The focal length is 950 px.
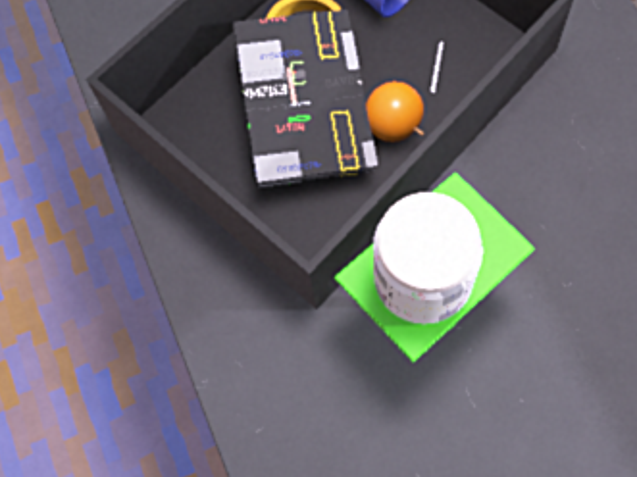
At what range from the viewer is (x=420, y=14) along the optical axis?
107.5 cm

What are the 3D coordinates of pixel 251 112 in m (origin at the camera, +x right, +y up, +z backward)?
(-0.069, 0.129, -0.972)

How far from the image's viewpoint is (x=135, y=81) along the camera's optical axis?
0.993 m

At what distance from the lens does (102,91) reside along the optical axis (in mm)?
929

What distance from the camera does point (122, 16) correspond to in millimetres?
1098

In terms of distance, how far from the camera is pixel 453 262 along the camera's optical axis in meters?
0.741

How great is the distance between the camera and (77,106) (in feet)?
6.329

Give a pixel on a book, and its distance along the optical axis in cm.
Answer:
[303,99], 97.9 cm

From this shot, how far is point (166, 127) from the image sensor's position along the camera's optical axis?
3.422ft

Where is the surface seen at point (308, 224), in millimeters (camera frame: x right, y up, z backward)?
(-10, 15, -996)

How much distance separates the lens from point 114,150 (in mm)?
1040

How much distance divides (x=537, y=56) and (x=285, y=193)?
1.005ft
